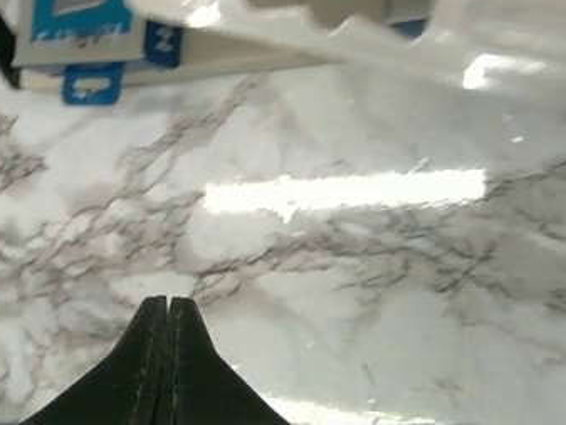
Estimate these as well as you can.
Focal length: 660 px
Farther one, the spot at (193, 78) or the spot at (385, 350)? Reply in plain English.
Comparing how far the spot at (193, 78) and the spot at (385, 350) are from the camera, the farther is the spot at (193, 78).
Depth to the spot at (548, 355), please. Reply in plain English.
As far as I can tell, the spot at (548, 355) is 12.6in from the camera.
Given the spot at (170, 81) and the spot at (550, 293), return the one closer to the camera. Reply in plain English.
Measured from the camera, the closer of the spot at (170, 81) and the spot at (550, 293) is the spot at (550, 293).
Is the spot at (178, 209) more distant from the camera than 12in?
Yes
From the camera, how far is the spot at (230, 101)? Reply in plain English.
The range from the camera to the spot at (230, 101) is 16.1in.
